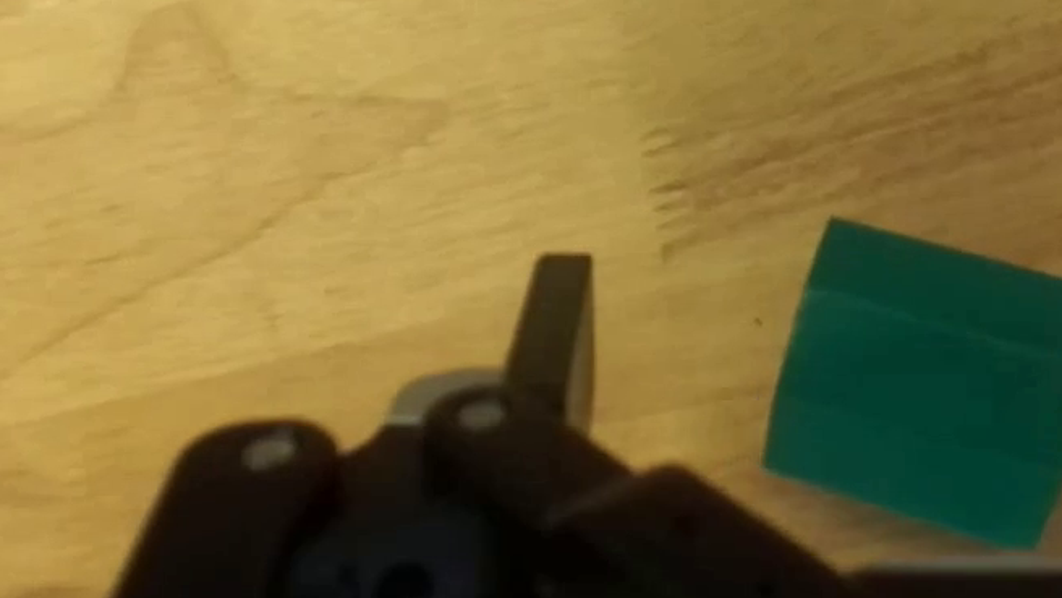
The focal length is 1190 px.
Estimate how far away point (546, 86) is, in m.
0.210
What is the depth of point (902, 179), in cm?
19.7
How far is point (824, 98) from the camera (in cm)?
20.2
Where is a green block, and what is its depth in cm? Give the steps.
Pixel: (936, 367)
Edge pixels: (899, 510), (969, 255)
Apparent size = sqrt((969 - 899)^2 + (510 - 255)^2) = 264 px
Actual size: about 3.6 cm
Distance from the camera = focal length * actual size / apparent size = 1190 * 3.6 / 264 = 16.2 cm
